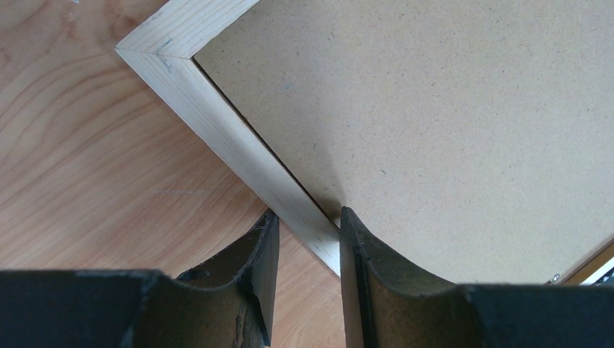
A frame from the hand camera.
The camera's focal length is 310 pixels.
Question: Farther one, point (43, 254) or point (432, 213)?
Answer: point (432, 213)

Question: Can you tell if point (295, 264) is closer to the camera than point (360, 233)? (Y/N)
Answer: N

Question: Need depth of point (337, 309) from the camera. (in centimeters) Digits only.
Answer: 19.8

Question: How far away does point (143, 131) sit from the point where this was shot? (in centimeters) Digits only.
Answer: 11.9

